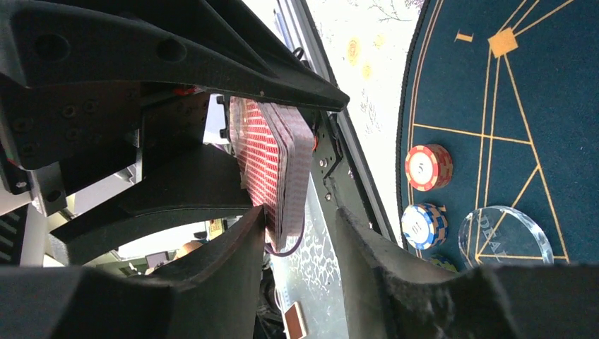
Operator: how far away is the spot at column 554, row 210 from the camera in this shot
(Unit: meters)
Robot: 0.186m
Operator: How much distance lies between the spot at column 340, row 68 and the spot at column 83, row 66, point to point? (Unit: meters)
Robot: 0.369m
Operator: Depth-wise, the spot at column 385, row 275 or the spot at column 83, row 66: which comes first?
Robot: the spot at column 385, row 275
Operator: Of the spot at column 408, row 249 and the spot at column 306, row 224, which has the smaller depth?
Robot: the spot at column 408, row 249
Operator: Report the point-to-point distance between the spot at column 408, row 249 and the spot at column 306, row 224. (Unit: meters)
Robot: 0.287m
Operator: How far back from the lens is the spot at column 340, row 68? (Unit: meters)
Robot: 0.421m
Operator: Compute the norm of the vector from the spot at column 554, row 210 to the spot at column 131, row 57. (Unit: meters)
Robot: 0.236m
